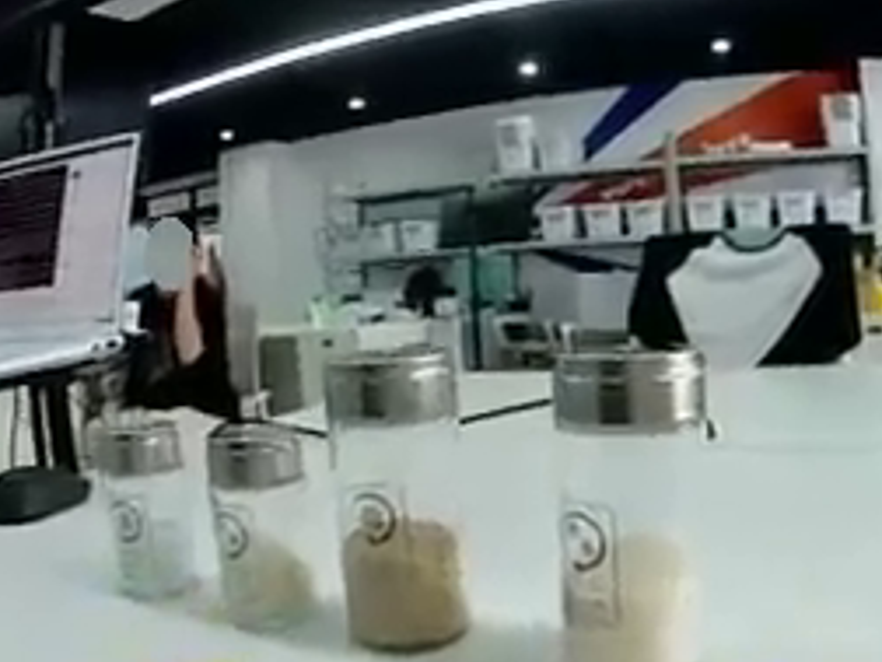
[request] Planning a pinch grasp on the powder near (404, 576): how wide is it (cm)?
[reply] ~4.6 cm
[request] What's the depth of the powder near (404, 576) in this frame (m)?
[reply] ~0.287 m
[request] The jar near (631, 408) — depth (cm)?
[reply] ~24.0 cm
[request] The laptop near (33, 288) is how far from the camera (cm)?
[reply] ~78.1 cm
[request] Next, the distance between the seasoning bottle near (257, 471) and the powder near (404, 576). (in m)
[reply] ~0.082 m
